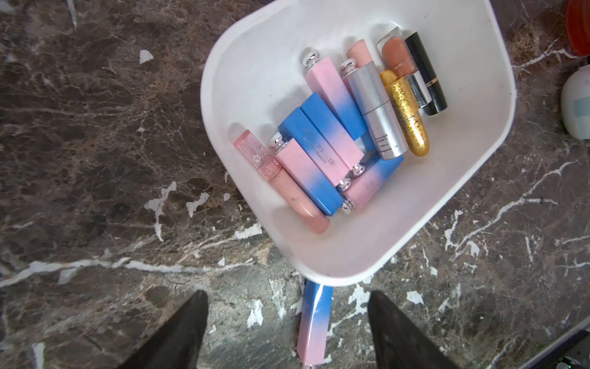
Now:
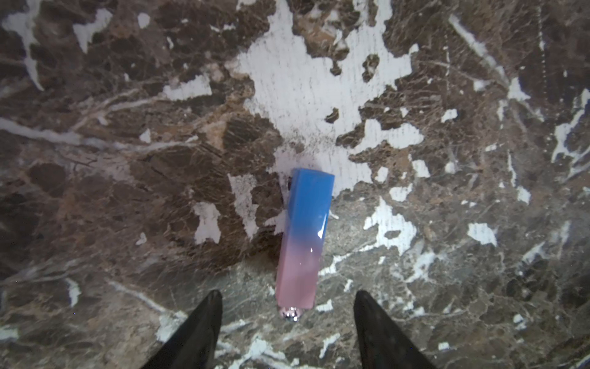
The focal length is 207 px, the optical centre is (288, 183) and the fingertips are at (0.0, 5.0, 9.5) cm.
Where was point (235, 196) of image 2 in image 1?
[273, 292]
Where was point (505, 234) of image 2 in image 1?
[427, 296]
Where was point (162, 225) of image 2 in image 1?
[226, 318]
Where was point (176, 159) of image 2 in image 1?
[239, 274]
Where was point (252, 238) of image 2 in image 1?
[282, 319]
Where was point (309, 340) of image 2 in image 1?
out of view
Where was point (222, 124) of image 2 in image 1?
[267, 250]
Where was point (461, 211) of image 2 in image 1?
[401, 285]
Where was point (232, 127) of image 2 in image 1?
[273, 251]
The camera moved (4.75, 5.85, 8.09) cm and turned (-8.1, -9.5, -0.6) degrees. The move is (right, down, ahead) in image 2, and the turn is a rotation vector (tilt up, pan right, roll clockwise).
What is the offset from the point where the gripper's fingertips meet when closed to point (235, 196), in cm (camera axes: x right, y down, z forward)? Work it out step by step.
Same point in image 1: (273, 292)
Lens distortion: small
With the camera's turn undone = (273, 292) rotated by (8.1, 9.5, 0.6) degrees = (306, 257)
Parallax in x = 306 - 235 = 71 px
Pixels from centre = 306 - 288 = 18 px
Depth = (focal length · move right - pixels from centre · move ahead) / parallax = (207 · 4.75 - 18 · 8.09) / 71 = (983.25 - 145.62) / 71 = 837.63 / 71 = 11.8 cm
Right of the camera = (x - centre x) · depth / focal length = (235 - 288) · 11.8 / 207 = -3.0 cm
Down from the camera = (y - centre y) · depth / focal length = (196 - 183) · 11.8 / 207 = 0.7 cm
From the fingertips = (right, down, depth) - fingertips = (-3.0, 0.7, 11.8) - (0.0, 5.0, 9.5) = (-3.0, -4.3, 2.3) cm
Would closing now pinch that exact spot? no
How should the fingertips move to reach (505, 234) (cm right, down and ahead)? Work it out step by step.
Same point in image 1: (427, 296)
Lens distortion: small, but non-square pixels can throw off triangulation
Estimated depth ≈ 14.6 cm
Right of the camera ≈ 15.5 cm
Down from the camera ≈ 3.4 cm
From the fingertips = (right, down, depth) - fingertips = (15.5, 3.4, 14.6) - (0.0, 5.0, 9.5) = (15.5, -1.6, 5.1) cm
Would closing now pinch that exact spot? no
